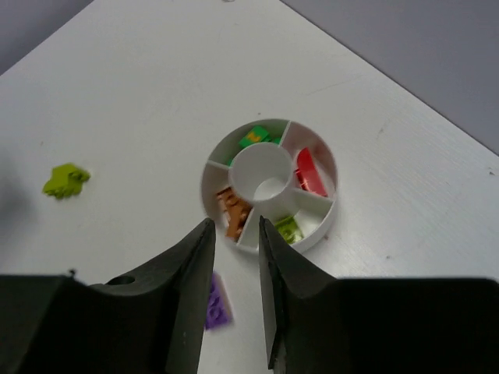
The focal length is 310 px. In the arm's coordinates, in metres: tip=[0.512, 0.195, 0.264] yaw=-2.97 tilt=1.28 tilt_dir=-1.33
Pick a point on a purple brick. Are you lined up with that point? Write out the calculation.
Purple brick: at (219, 317)
Spot straight below the gripper: (290, 280)
Offset right in the image ≈ -0.083 m
Offset up in the image ≈ -0.042 m
Image right, in the arm's axes = (cos(yaw), sin(yaw)) = (cos(-2.97), sin(-2.97)) = (-0.985, -0.171)
Image up, in the arm's axes = (-sin(yaw), cos(yaw)) = (0.171, -0.985)
Move = offset right × image right + offset up × image up = -0.083 × (-0.985, -0.171) + (-0.042) × (0.171, -0.985) = (0.075, 0.056) m
New position = tip + move = (0.512, 0.195) + (0.075, 0.056) = (0.587, 0.251) m
Distance to move = √(0.075² + 0.056²) = 0.094 m
Lined up (within 0.02 m)? 0.094 ≥ 0.02, so no
